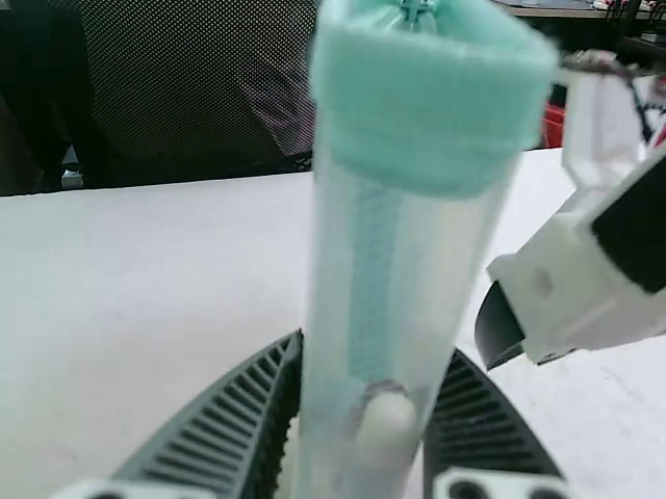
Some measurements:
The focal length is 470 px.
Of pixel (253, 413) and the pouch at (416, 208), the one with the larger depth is pixel (253, 413).
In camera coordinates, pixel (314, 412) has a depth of 10 centimeters.
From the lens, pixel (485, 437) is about 9 centimeters away.
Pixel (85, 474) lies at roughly 23 centimeters from the camera.
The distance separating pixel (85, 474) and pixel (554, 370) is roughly 26 centimeters.
